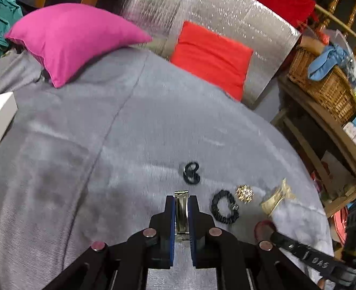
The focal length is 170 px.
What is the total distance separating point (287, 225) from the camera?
27.2 cm

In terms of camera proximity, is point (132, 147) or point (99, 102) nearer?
point (132, 147)

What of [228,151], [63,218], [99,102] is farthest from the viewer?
[228,151]

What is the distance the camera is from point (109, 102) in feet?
1.11

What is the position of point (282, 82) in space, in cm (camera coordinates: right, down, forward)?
(64.2, -40.1, 82.2)

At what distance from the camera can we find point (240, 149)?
0.40m

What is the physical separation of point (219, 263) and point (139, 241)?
0.04 meters

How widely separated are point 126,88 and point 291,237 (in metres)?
0.55

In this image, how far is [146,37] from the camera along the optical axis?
0.49 m

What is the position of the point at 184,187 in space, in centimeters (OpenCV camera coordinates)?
(1.1, 6.6, 25.3)

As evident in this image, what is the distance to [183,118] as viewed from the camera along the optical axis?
40.5 cm

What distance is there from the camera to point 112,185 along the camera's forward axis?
213 mm

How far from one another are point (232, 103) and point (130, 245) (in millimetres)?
669

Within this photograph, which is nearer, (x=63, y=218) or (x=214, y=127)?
(x=63, y=218)

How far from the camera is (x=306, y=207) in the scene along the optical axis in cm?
34.8

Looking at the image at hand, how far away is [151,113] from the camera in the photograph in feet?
1.22

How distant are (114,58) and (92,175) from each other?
0.39 m
